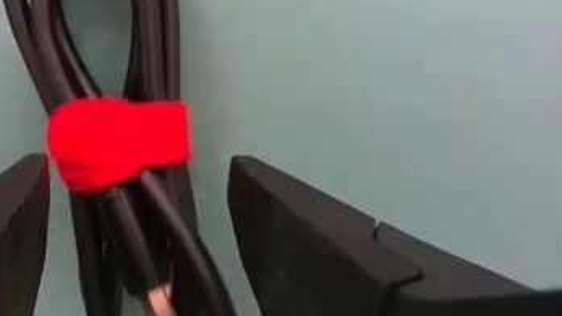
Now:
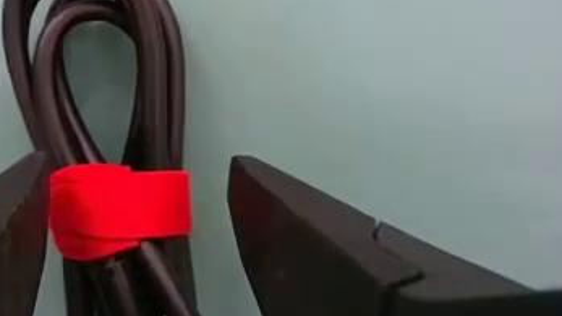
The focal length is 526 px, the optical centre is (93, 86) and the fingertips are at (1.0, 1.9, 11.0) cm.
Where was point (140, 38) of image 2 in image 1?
out of view
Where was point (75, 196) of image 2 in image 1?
[76, 131]
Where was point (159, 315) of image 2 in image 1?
[162, 237]
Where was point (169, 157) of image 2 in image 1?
[166, 88]
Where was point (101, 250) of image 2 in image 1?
[103, 180]
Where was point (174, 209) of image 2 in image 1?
[172, 137]
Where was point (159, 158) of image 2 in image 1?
[156, 89]
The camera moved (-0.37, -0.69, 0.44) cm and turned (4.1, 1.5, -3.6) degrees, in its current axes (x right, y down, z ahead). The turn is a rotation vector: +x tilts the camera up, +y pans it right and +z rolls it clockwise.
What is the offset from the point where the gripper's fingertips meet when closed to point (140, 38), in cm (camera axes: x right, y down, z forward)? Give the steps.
Match in image 1: out of view, so can't triangulate
Estimated depth ≈ 12.5 cm
Right of the camera = (x − centre x) × depth ÷ focal length = (140 − 93) × 12.5 ÷ 526 = 1.1 cm
Down from the camera = (y − centre y) × depth ÷ focal length = (38 − 86) × 12.5 ÷ 526 = -1.1 cm
Offset = (right, down, depth) − fingertips = (1.1, -1.1, 12.5) − (1.0, 1.9, 11.0) = (0.1, -3.0, 1.5) cm
If I closed now, would that point be between the fingertips? no
